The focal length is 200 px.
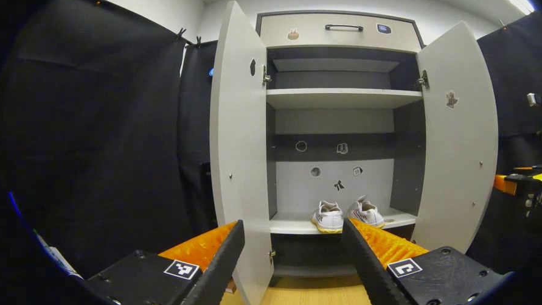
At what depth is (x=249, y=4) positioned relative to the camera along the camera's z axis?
121.9 centimetres

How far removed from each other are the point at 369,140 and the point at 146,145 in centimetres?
99.4

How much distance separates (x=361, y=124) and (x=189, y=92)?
0.919 m

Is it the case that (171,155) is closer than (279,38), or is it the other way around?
(279,38)

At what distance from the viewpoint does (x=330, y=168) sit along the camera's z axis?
2.359ft

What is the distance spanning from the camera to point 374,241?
10.0 centimetres

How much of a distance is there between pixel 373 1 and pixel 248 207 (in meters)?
1.913

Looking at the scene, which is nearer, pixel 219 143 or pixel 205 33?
pixel 219 143

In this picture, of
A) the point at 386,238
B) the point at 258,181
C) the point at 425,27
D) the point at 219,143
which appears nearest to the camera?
the point at 386,238

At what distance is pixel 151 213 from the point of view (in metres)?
0.794

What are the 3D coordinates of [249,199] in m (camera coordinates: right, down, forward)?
(-0.045, 0.109, 0.389)

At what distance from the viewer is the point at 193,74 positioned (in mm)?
987

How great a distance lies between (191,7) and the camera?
1188 mm

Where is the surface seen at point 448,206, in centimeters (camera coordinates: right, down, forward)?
(40.1, 15.9, 29.5)

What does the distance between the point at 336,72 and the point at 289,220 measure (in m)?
0.650

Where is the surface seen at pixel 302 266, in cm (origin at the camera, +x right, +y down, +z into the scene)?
(9.7, 48.0, 59.8)

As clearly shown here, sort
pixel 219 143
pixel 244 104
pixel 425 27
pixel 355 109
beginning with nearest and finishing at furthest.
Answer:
pixel 219 143, pixel 244 104, pixel 355 109, pixel 425 27

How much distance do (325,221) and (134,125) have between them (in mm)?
888

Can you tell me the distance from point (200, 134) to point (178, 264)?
1.005m

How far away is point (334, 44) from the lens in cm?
43.3

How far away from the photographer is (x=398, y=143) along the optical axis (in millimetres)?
604

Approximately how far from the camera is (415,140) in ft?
1.558
